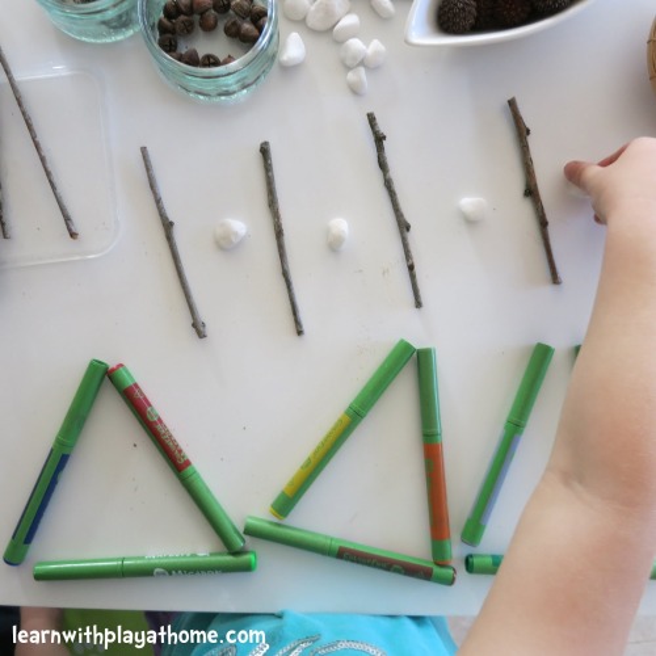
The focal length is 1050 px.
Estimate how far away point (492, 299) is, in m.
0.606
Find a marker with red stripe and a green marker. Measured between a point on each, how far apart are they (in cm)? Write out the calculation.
Marker with red stripe: at (176, 457), depth: about 59.3 cm
Green marker: at (146, 567), depth: about 58.9 cm
Gap in the image plane: about 6.4 cm
Depth gap = 59.3 - 58.9 = 0.4 cm
Straight-line distance = sqrt(gap in the image plane^2 + depth gap^2) = sqrt(6.4^2 + 0.4^2) = 6.4 cm
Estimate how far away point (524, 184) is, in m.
0.610
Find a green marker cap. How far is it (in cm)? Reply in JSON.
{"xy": [428, 392], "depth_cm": 59.5}
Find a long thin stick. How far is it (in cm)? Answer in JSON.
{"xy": [395, 205], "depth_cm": 60.5}
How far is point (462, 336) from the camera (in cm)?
60.5
